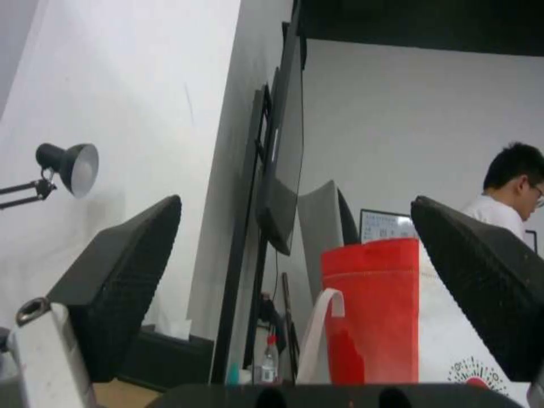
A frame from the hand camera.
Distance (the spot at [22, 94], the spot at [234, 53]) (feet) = 2.8
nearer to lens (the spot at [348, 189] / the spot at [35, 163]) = spot at [35, 163]
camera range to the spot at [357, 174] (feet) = 9.9
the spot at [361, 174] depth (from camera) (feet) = 9.9
